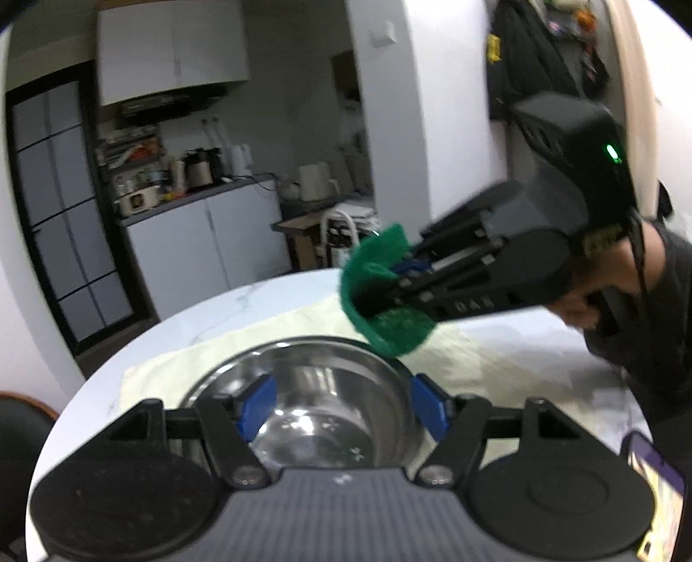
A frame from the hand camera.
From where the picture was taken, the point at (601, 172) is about 3.3 inches away.
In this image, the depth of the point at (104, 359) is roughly 65.4 inches.
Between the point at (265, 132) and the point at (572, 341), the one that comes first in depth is the point at (572, 341).
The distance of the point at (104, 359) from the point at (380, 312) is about 86.3 inches.
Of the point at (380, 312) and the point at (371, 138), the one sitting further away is the point at (371, 138).
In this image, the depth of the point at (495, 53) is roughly 43.5 inches.
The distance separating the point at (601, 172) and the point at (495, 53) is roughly 68.6 inches.
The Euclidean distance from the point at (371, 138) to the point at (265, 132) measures 61.6 inches.
